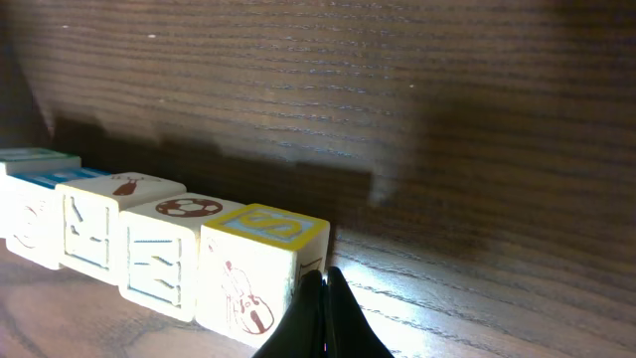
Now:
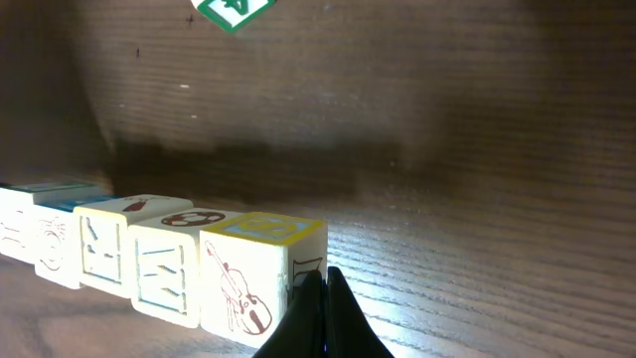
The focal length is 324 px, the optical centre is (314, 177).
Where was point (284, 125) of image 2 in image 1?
[263, 42]
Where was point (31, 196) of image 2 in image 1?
moved
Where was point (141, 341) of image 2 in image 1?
[108, 314]
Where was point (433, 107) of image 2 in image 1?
[471, 3]
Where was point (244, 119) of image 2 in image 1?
[213, 38]
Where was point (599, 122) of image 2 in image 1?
out of view
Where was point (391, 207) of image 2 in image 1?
[405, 149]
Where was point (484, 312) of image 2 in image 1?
[530, 291]
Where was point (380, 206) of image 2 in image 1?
[390, 148]
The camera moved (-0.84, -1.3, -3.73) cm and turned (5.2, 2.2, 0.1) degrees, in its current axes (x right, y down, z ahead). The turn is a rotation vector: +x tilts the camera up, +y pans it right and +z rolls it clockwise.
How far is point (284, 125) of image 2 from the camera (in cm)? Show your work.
Same point in image 1: (263, 42)
Lens distortion: small
With the camera's turn undone = (263, 42) rotated by (-5.2, -2.2, -0.1) degrees = (252, 75)
Parallax in y = 75 - 125 = -50 px
Pixels from centre = 75 - 177 = -102 px
Depth = (focal length * move down - pixels from centre * move ahead) / parallax = (324 * (-1.3) - (-102) * (-3.73)) / (-50) = (-421.2 - 380.46) / (-50) = -801.66 / (-50) = 16.0 cm
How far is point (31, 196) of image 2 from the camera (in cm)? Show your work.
Same point in image 1: it moved, so can't triangulate
Depth by eye ≈ 13.4 cm
